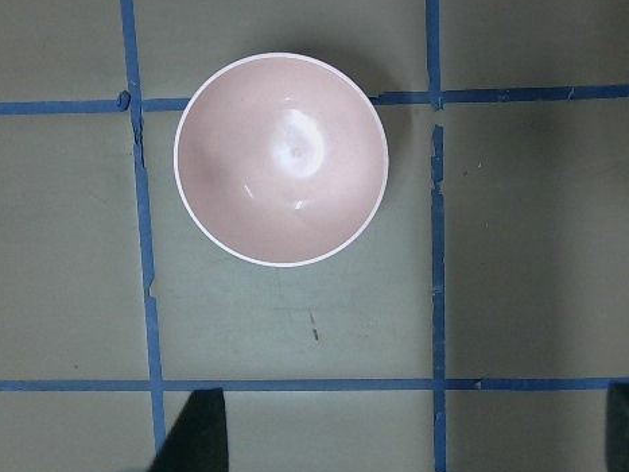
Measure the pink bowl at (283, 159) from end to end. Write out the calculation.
True size ≈ 14.7 cm
Endpoints: (280, 53), (280, 266)
Size in pixels = 266 - 53 = 213 px
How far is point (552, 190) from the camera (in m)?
0.493
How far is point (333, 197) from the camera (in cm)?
48.6
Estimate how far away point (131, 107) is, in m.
0.499
